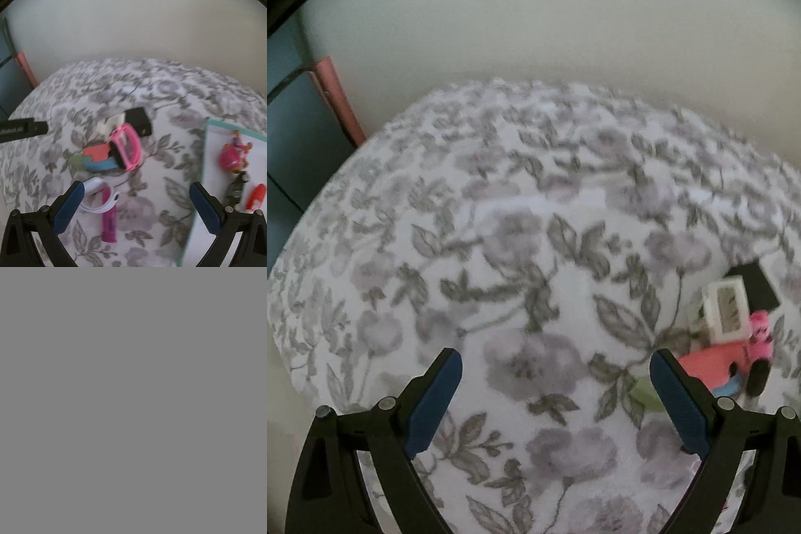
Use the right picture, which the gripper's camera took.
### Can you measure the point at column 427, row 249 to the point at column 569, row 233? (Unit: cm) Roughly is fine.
roughly 14 cm

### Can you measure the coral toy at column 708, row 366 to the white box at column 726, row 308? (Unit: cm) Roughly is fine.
roughly 5 cm

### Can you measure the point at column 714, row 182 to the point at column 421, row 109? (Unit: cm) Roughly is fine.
roughly 59 cm

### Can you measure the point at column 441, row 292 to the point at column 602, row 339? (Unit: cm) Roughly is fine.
roughly 15 cm

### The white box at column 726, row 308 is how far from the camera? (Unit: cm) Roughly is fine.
It's about 15 cm away.

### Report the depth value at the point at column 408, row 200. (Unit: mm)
292 mm, roughly.

